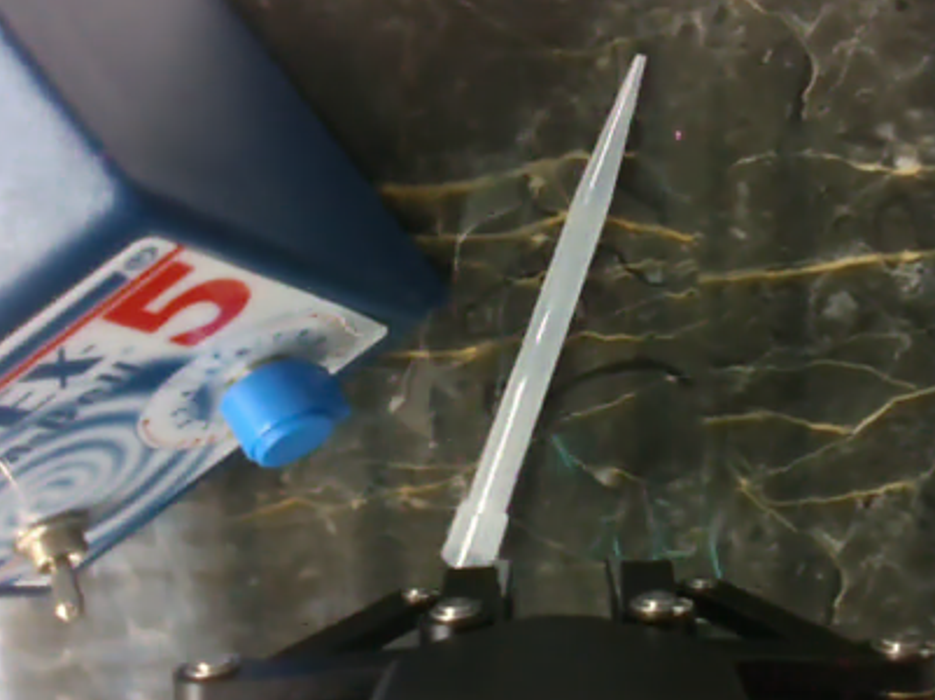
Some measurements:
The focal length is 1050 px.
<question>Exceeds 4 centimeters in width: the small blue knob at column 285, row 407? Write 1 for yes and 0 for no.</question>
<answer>0</answer>
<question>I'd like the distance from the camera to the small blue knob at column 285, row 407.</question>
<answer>Maybe 21.8 centimeters.</answer>
